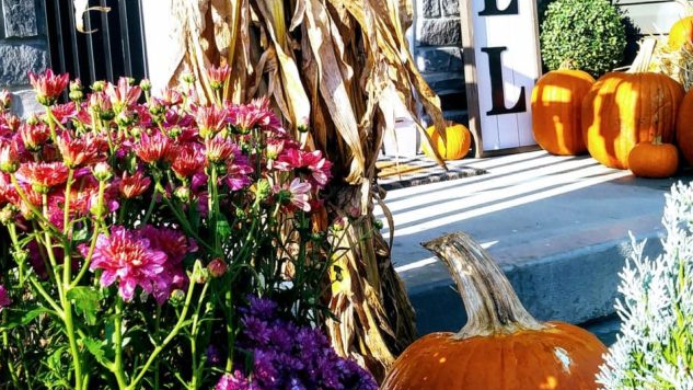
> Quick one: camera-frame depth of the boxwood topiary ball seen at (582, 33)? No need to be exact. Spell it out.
twelve feet
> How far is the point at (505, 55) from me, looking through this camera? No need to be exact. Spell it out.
twelve feet
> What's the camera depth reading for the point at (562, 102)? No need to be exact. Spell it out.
eleven feet
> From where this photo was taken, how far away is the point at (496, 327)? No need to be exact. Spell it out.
five feet
